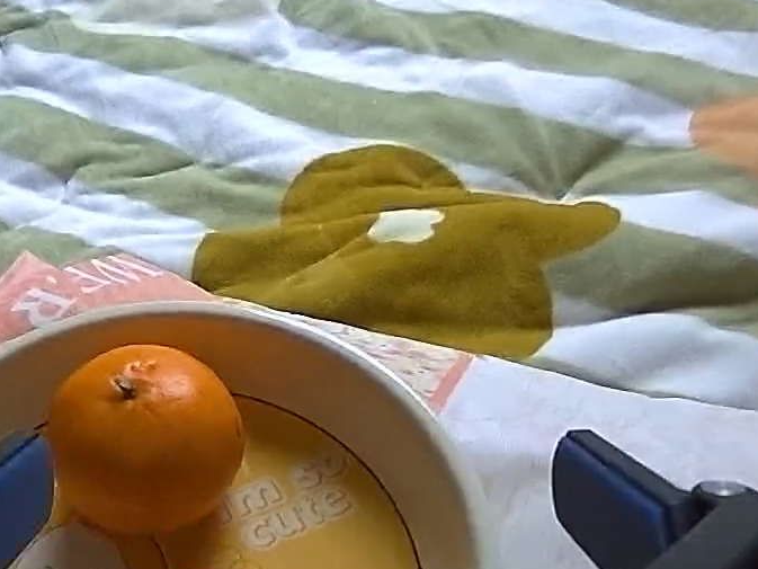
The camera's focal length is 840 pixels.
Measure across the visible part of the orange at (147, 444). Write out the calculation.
Real size ~ 6.0 cm
Opposite edges: (129, 344), (164, 536)
Apparent size = sqrt((164 - 129)**2 + (536 - 344)**2) = 195 px
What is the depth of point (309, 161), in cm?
69.2
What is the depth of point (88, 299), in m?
0.34
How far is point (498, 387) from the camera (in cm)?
31.3
